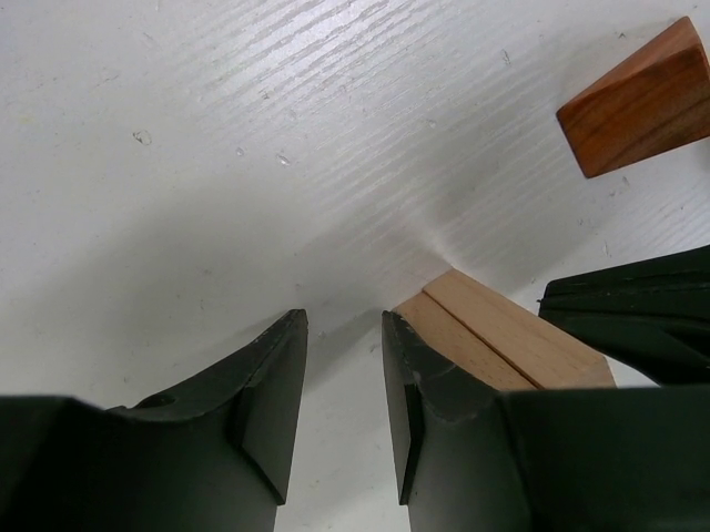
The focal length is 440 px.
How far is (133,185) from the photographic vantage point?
0.424 ft

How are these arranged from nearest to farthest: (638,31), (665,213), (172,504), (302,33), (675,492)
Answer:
(675,492) → (172,504) → (302,33) → (638,31) → (665,213)

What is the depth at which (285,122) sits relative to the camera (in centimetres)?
13.4

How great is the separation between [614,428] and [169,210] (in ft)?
0.430

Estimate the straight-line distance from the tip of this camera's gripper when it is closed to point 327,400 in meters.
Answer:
0.035

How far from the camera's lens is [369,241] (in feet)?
0.491

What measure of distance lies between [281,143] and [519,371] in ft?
0.312

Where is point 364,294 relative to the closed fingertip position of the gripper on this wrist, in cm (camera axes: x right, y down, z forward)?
(0.8, -0.8, 0.5)

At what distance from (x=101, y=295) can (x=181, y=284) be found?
0.95 inches

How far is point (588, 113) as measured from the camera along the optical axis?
0.484 ft

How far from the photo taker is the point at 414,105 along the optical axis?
141 mm

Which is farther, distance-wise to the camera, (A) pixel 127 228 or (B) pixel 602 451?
(A) pixel 127 228

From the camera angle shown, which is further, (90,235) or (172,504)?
(90,235)

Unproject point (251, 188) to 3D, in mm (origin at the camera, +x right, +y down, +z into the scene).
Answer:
(-34, -26, 137)

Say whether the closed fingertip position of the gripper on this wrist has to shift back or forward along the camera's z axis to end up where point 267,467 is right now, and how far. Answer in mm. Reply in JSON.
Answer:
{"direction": "back", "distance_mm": 55}

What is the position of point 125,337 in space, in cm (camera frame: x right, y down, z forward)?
(-7.5, 2.1, 14.0)

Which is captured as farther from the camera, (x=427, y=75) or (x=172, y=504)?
(x=427, y=75)

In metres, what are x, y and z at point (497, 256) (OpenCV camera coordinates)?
(0.052, -0.006, 0.162)

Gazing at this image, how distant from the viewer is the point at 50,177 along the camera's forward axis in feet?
0.406

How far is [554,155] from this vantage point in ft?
0.514

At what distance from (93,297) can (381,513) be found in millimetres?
140

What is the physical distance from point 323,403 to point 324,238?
0.205 ft

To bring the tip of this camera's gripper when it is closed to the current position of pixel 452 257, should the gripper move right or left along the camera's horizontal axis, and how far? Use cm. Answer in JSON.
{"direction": "right", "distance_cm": 4.0}

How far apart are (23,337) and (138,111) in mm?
78

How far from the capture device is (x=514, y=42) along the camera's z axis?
0.469ft

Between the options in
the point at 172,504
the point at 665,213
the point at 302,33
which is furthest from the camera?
the point at 665,213

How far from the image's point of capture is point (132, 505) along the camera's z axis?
4.7 centimetres
